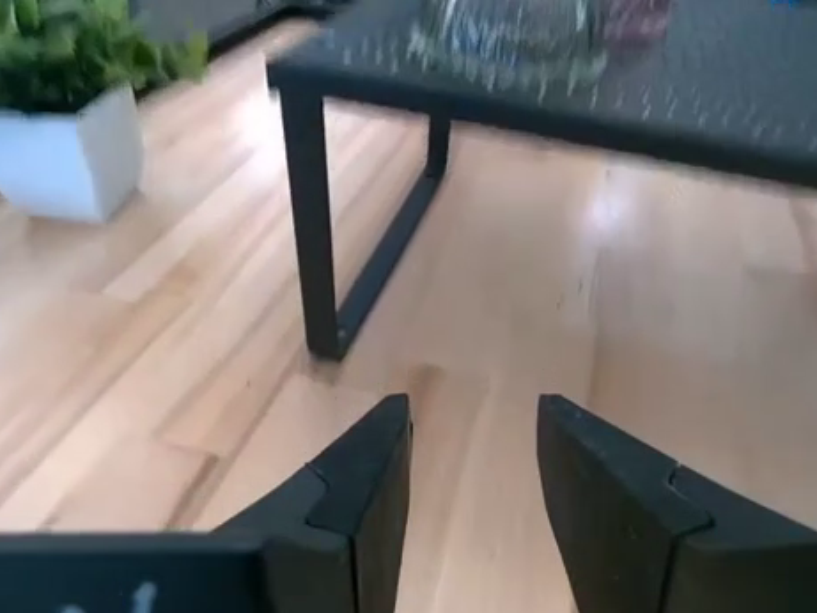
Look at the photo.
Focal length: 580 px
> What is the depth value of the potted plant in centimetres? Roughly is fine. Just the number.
27
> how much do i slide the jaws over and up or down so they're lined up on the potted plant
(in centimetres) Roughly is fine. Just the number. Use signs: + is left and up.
19, 8
